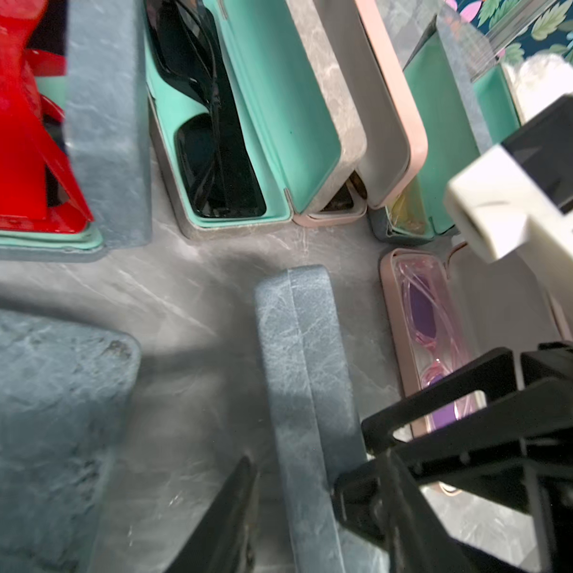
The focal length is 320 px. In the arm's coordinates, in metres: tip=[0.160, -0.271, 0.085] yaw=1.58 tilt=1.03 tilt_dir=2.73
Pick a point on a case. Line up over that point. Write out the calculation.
Case: at (105, 162)
Where the gripper would land: (291, 463)
Error right in the picture ~ -0.073 m
Error up in the picture ~ 0.072 m
Picture right, in the arm's axes = (cos(yaw), sin(yaw)) = (cos(1.58), sin(1.58)) = (-0.009, 1.000)
Picture up, in the arm's axes = (-sin(yaw), cos(yaw)) = (-1.000, -0.009)
Move = error right * picture right + error up * picture up = -0.073 * (-0.009, 1.000) + 0.072 * (-1.000, -0.009) = (-0.071, -0.074) m
Goal = tip + move = (0.160, -0.271) + (-0.071, -0.074) = (0.089, -0.345) m
Distance to move = sqrt((-0.071)**2 + (-0.074)**2) = 0.103 m
Lined up already (within 0.02 m)? 0.103 >= 0.02, so no
